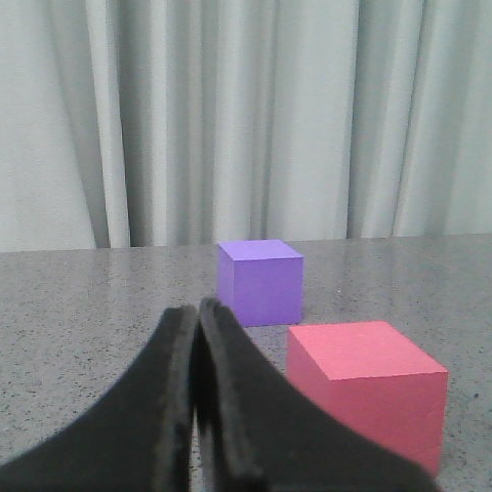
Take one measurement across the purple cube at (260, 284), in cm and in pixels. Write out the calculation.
True size ≈ 7.8 cm
Edges: (260, 240), (260, 325)
Size in the image = 325 - 240 = 85 px
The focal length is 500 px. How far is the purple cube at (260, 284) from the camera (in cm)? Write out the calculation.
Distance from the camera = focal length · true size / size in the image = 500 · 7.8 / 85 = 45.9 cm
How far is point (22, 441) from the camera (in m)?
0.28
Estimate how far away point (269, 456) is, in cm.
6.0
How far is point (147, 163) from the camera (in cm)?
68.2
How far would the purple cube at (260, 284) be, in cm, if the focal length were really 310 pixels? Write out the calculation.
Distance from the camera = focal length · true size / size in the image = 310 · 7.8 / 85 = 28.4 cm
